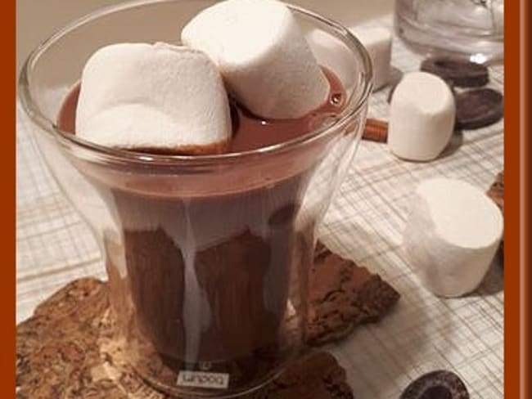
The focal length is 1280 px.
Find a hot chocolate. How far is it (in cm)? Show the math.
Pixel: (214, 253)
Edges: (168, 383), (327, 71)
Apparent span = √((327 − 168)² + (383 − 71)²) = 350 px
Real span ≈ 9.0 cm
Depth = focal length × real span / apparent span = 1280 × 9.0 / 350 = 32.9 cm
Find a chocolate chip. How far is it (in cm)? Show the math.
Pixel: (457, 71)
Edges: (421, 62), (489, 78)
Apparent span = √((489 − 421)² + (78 − 62)²) = 70 px
Real span ≈ 2.6 cm
Depth = focal length × real span / apparent span = 1280 × 2.6 / 70 = 47.5 cm
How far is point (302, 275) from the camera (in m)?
0.36
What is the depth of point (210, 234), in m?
0.31
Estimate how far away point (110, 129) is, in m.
0.30
